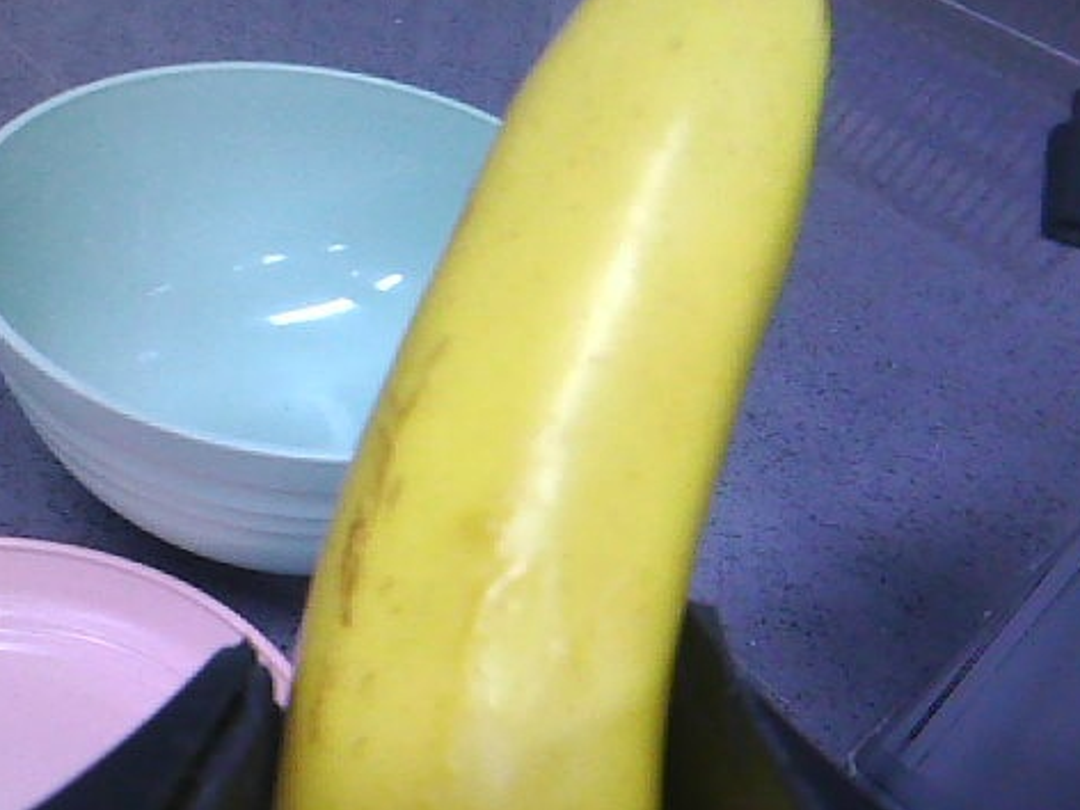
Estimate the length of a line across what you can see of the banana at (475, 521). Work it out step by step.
Physical span ≈ 3.5 cm
Edge pixels: (343, 501), (693, 555)
Apparent span = √((693 - 343)² + (555 - 501)²) = 354 px
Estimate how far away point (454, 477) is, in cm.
10.6
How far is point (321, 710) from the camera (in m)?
0.103
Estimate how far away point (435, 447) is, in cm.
10.8
